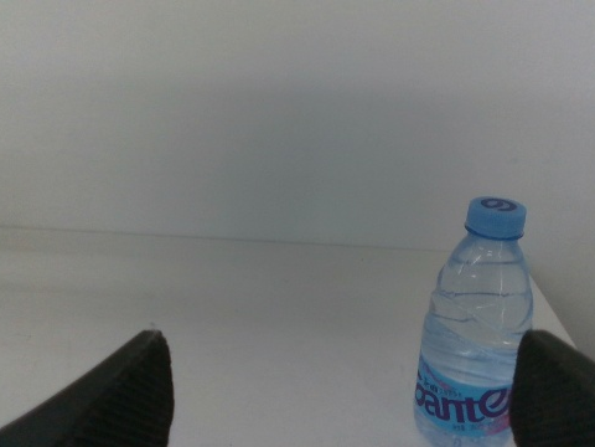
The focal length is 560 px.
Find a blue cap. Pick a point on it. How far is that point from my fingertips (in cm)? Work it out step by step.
Where the fingertips would meet: at (344, 373), depth ≈ 11.9 cm
Blue cap: at (496, 215), depth ≈ 30.9 cm
Ahead = object depth − fingertip depth = 30.9 − 11.9 = 19.0 cm
Right of the fingertips ≈ 9.4 cm
Down from the fingertips ≈ -3.6 cm
Straight-line distance = √(ahead² + right² + down²) = √(19.0² + 9.4² + (-3.6)²) = 21.5 cm
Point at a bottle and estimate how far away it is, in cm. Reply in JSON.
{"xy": [477, 322], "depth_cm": 32.5}
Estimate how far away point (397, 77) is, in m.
0.576
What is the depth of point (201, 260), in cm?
60.6
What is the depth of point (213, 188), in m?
0.636
